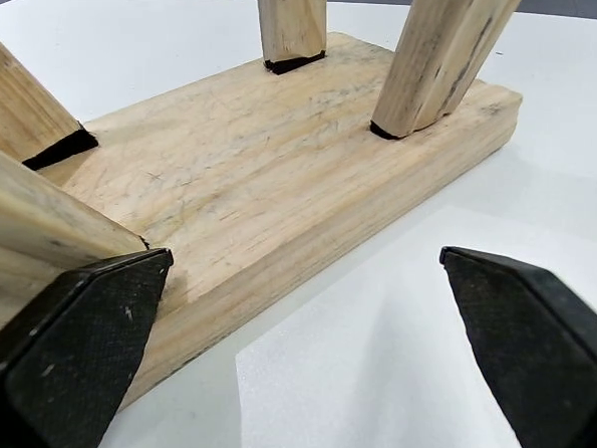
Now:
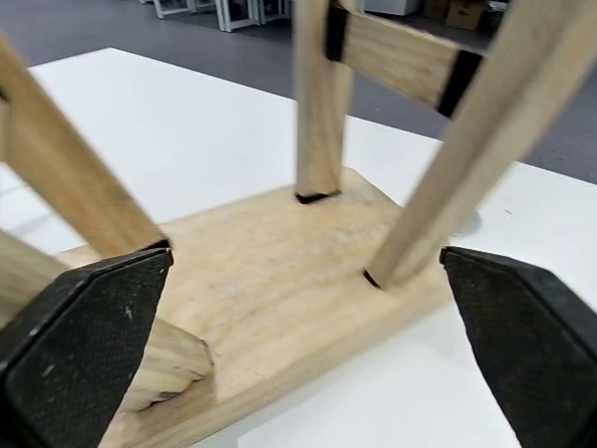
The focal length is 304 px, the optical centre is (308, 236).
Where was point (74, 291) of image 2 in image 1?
on the gripper
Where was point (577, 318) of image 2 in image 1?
on the gripper
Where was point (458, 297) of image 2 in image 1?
on the gripper
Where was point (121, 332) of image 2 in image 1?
on the gripper
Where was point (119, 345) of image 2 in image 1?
on the gripper
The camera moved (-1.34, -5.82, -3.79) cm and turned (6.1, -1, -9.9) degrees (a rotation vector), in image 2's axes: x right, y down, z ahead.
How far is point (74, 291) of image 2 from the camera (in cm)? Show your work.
Same point in image 1: it moves with the camera, so can't triangulate
Depth by eye ≈ 6.0 cm
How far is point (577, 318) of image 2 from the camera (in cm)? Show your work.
Same point in image 1: it moves with the camera, so can't triangulate
Depth by eye ≈ 5.5 cm
